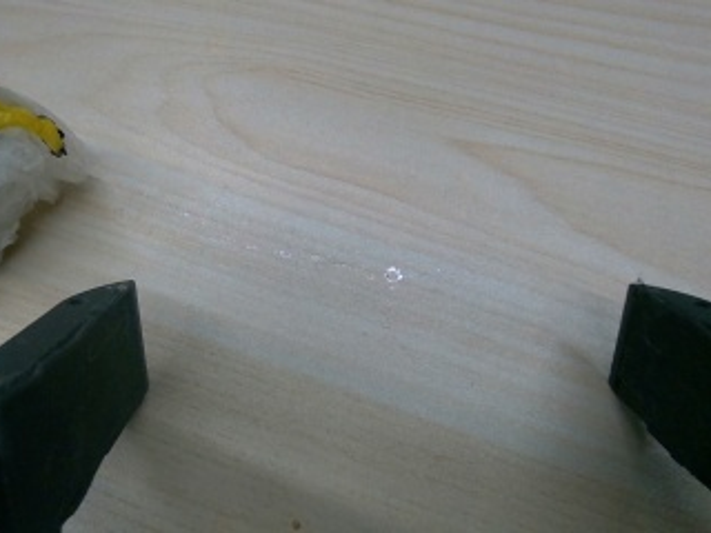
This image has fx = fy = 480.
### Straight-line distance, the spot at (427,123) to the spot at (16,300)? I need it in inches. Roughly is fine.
Around 4 inches, point to point.

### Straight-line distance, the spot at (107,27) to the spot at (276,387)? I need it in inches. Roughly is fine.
Around 5 inches, point to point.

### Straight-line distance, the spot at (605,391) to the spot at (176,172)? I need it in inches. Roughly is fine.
Around 4 inches, point to point.

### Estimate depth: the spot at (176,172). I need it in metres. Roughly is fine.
The depth is 0.12 metres.

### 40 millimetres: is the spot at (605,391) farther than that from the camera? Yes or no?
Yes.

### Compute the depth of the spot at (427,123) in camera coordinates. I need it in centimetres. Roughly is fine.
Roughly 13 centimetres from the viewpoint.

